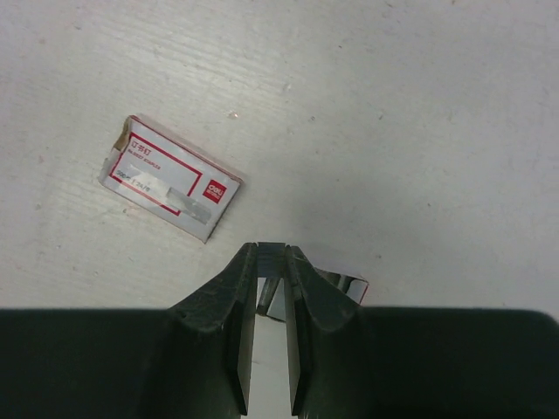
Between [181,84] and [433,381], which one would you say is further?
[181,84]

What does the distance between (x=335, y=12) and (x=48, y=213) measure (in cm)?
19.1

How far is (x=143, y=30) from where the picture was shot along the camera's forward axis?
0.176 m

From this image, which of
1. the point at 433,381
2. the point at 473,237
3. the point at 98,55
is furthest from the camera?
the point at 473,237

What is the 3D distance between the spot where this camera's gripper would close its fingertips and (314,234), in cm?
5.4

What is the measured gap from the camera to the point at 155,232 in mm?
195

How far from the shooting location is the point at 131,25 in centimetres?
17.5

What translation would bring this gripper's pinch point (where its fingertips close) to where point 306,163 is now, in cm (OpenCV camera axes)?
(1.9, -4.3, 4.0)

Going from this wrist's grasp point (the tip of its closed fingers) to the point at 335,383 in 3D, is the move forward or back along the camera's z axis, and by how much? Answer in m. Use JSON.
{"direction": "back", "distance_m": 0.101}

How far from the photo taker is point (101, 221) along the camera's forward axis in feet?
0.634

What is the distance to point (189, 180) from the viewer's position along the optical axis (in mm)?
178

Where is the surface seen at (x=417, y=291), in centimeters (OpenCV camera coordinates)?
(8.3, 5.0, 20.5)

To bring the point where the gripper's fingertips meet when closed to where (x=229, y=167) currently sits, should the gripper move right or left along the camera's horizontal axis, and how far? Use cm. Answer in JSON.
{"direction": "left", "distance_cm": 2.4}

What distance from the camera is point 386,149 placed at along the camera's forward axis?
0.189 metres

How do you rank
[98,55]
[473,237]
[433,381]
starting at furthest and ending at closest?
[473,237]
[98,55]
[433,381]

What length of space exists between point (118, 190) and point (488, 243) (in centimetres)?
21.1

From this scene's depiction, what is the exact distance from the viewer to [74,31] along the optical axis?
0.175 meters

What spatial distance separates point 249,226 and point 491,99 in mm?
150

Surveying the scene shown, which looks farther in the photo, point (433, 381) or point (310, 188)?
point (310, 188)

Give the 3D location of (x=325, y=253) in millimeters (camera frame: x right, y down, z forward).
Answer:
(28, 26, 199)

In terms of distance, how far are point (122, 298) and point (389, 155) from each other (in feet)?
0.574

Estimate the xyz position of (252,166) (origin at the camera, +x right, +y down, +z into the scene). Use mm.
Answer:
(-14, -23, 189)

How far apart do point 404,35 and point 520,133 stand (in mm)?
85

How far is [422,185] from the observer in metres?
0.193

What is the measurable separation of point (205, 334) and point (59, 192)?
18.7 centimetres

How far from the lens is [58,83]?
0.590 feet

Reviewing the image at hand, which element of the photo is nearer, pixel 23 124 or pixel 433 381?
pixel 433 381
